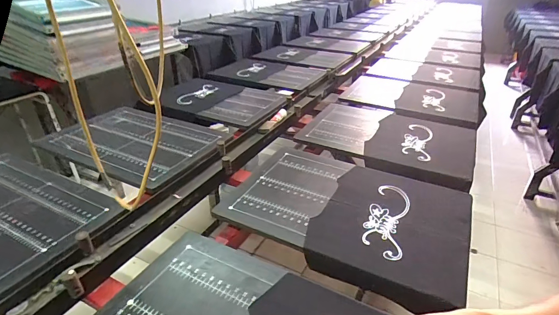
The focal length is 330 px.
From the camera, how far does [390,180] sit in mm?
996

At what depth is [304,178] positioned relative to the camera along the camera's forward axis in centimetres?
100.6

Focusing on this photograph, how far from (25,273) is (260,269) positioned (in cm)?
49.1

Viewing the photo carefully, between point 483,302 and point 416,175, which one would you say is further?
point 483,302

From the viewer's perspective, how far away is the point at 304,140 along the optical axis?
1.25 metres

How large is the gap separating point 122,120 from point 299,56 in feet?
5.39

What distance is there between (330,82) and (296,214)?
3.548 feet

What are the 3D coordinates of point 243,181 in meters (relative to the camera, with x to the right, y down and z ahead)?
(-0.114, 0.076, 1.051)

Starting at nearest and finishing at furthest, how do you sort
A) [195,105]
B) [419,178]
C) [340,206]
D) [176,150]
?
[340,206] < [419,178] < [176,150] < [195,105]

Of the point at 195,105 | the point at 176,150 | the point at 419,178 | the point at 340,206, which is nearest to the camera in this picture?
the point at 340,206

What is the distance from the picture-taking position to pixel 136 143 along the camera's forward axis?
1220mm

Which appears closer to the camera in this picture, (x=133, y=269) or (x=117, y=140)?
(x=133, y=269)

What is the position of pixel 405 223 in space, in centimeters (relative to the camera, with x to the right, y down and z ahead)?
(32.1, 16.8, 83.3)

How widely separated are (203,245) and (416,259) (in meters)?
0.48

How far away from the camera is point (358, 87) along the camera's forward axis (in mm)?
1812

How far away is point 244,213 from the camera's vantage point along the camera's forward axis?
858mm

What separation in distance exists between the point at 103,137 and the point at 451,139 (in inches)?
52.62

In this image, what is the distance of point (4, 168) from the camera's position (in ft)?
3.52

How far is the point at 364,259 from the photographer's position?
726mm

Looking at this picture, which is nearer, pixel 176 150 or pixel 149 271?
pixel 149 271

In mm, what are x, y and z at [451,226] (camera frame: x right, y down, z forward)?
(431, 173, 820)

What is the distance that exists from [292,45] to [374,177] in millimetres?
2078

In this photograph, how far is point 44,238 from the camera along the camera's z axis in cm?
78.6
